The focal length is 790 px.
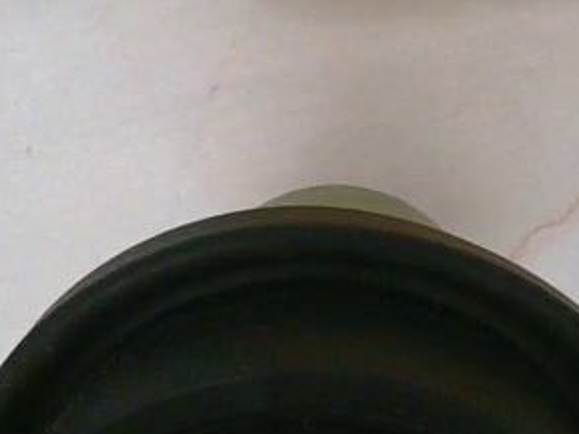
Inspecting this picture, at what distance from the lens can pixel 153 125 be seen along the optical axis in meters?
0.225

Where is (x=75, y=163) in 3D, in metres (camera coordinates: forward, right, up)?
(0.229, -0.060, 0.015)

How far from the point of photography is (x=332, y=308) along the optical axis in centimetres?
7.8

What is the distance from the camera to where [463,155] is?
0.709 ft

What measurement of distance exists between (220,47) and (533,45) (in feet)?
0.276

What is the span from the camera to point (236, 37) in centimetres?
22.0

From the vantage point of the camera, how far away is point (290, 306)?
0.078 metres

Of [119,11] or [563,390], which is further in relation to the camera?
[119,11]

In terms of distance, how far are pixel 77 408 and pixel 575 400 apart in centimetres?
5.2

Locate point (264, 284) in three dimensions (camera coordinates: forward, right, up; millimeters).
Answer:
(81, -2, -7)

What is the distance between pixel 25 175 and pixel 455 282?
0.584 feet

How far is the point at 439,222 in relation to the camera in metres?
0.219

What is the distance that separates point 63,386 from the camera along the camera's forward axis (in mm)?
86

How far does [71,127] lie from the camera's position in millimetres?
228

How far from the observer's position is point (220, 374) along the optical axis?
7.1 centimetres

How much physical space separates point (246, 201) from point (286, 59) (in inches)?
1.59

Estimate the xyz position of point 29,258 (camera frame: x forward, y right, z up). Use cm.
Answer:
(23.3, -7.6, -1.2)

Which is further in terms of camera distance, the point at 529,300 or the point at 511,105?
the point at 511,105

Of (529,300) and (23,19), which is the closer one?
(529,300)

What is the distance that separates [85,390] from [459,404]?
0.038 m
